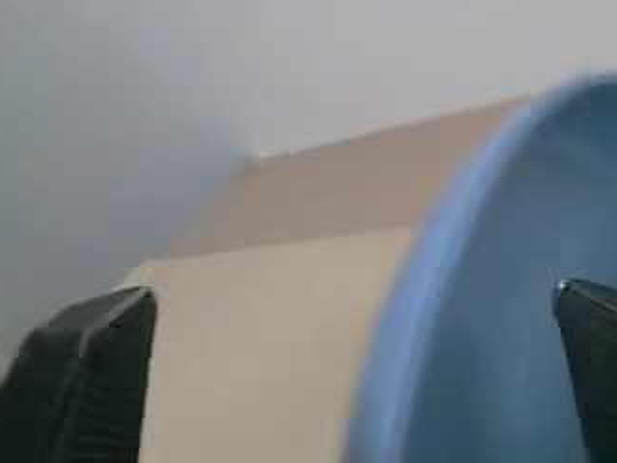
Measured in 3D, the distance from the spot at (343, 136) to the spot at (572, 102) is 65.1 centimetres.
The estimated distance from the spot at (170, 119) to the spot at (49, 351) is 82.6 centimetres.
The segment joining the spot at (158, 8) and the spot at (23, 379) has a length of 78.0 centimetres.
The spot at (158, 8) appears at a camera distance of 79.6 centimetres.
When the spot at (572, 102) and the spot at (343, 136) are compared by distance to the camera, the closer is the spot at (572, 102).
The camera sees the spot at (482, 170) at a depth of 10.5 centimetres.
